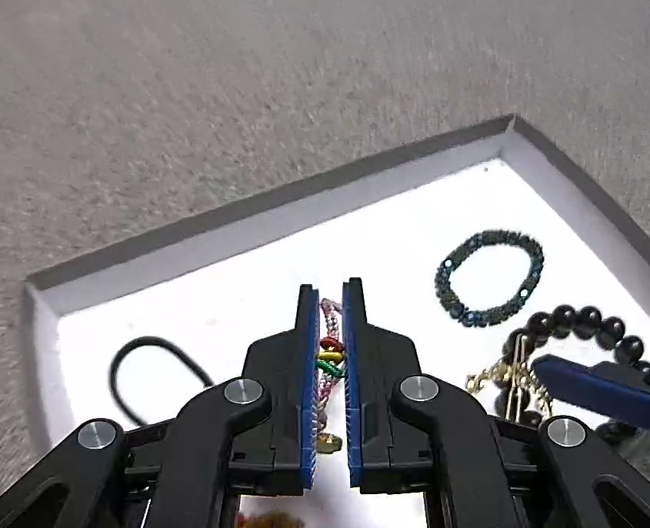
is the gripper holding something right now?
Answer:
Yes, there's a colorful braided band between the jaws.
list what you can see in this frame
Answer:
Gripper jaws, white tray, bracelets, black loop, grey carpet
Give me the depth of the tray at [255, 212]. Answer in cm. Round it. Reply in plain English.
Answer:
Depth: 22 cm.
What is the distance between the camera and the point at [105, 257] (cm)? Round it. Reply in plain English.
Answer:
I'd say 20 cm.
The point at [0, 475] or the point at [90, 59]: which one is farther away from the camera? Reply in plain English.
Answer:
The point at [90, 59] sits farther back.
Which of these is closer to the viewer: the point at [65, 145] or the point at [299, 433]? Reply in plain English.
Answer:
The point at [299, 433], it seems.
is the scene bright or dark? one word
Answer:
Bright
